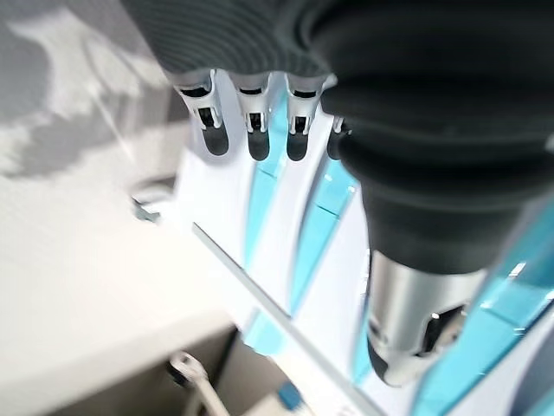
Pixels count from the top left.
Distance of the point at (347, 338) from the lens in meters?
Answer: Approx. 0.319 m
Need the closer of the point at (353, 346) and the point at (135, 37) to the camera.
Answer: The point at (353, 346)
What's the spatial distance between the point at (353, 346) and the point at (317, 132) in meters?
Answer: Approx. 0.262 m
